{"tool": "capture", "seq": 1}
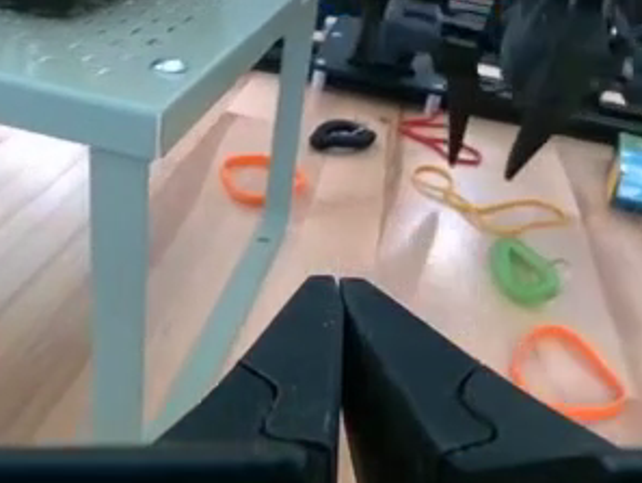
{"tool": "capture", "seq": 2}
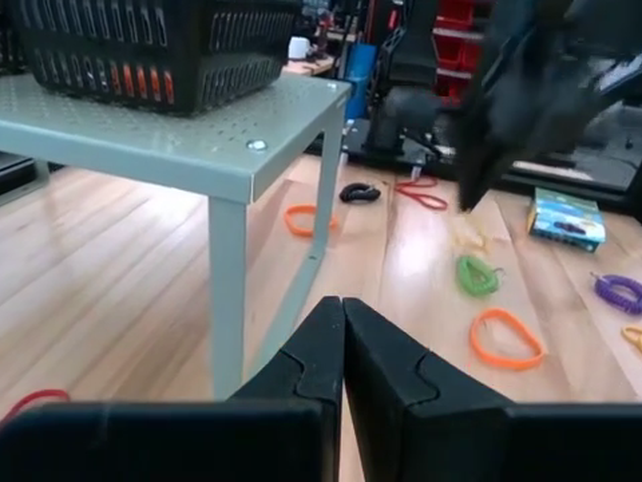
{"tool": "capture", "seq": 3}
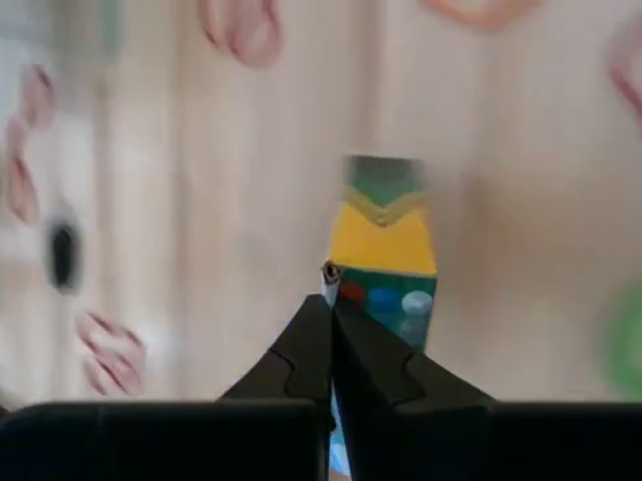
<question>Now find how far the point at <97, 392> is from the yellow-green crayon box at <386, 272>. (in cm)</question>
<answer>approximately 34.9 centimeters</answer>
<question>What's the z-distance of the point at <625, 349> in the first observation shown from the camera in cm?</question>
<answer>approximately 38.1 centimeters</answer>
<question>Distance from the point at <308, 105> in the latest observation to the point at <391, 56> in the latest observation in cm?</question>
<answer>approximately 4.9 centimeters</answer>
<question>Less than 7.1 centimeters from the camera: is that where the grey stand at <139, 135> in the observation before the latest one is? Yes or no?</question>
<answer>no</answer>
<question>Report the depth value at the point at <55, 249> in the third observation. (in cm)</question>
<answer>approximately 36.7 centimeters</answer>
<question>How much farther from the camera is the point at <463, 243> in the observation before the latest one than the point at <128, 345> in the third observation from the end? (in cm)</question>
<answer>28.9 centimeters</answer>
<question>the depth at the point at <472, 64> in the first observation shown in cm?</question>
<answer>approximately 43.2 centimeters</answer>
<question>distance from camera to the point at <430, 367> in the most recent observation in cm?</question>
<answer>approximately 6.9 centimeters</answer>
